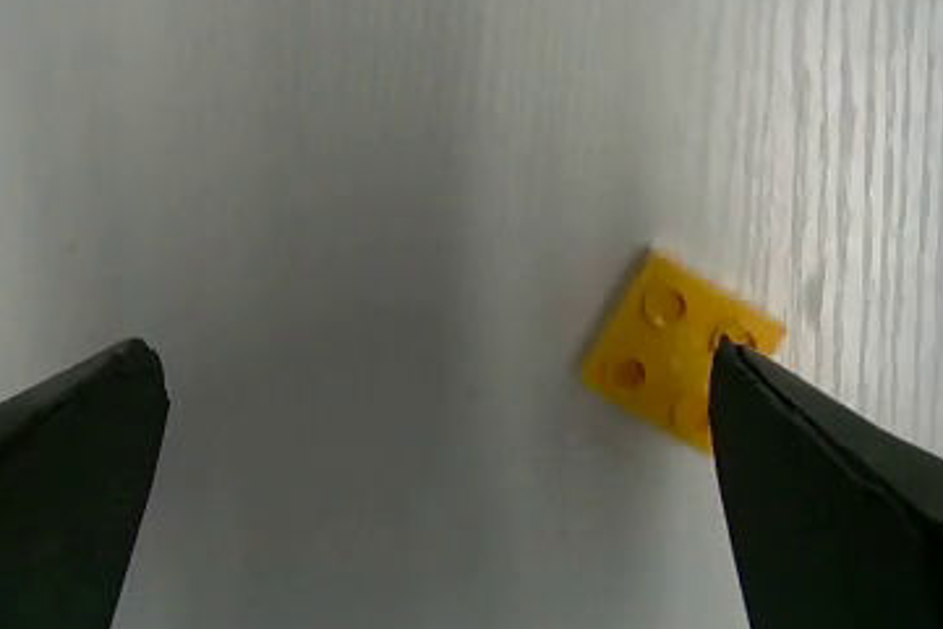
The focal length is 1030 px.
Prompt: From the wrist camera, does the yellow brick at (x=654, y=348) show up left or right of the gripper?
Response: right

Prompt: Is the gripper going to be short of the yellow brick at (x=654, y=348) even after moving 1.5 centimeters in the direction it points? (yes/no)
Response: yes

